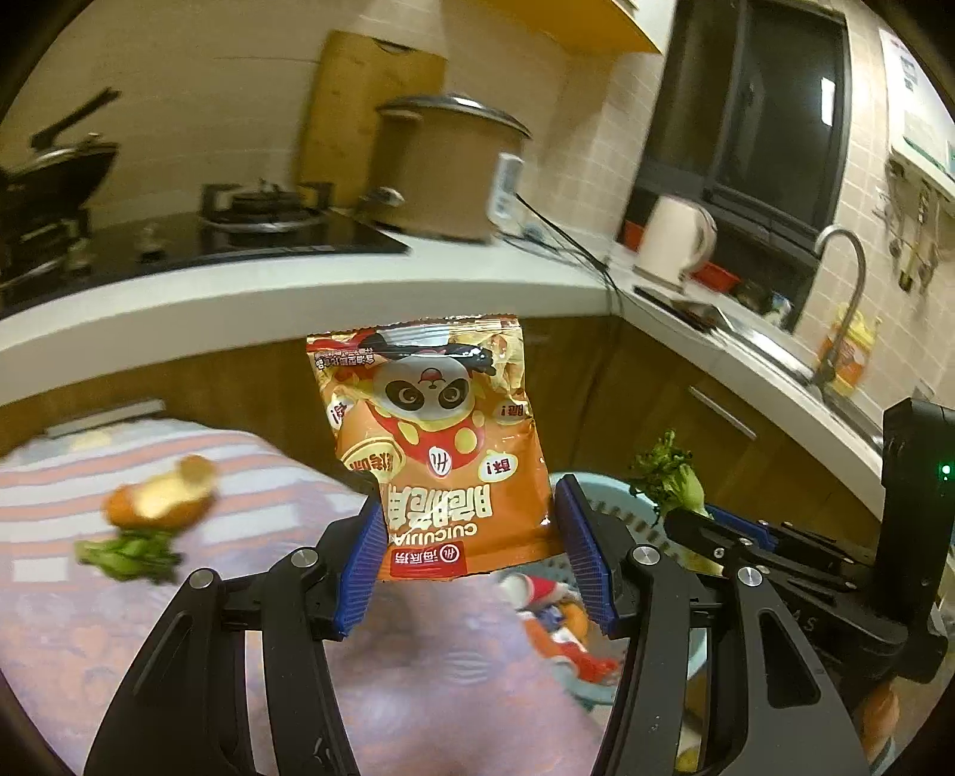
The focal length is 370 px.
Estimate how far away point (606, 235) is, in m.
1.118
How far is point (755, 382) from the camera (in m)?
0.438
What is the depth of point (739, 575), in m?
0.062
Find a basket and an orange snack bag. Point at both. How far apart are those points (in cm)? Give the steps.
Basket: at (603, 496), depth ≈ 41.7 cm
Orange snack bag: at (438, 442), depth ≈ 12.0 cm
Gap in the image plane ≈ 19.8 cm
Depth gap = 41.7 - 12.0 = 29.7 cm
Total distance = sqrt(gap in the image plane^2 + depth gap^2) = sqrt(19.8^2 + 29.7^2) = 35.7 cm
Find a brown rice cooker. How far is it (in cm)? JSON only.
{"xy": [447, 174], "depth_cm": 47.5}
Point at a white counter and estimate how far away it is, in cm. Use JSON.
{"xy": [298, 287], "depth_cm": 27.2}
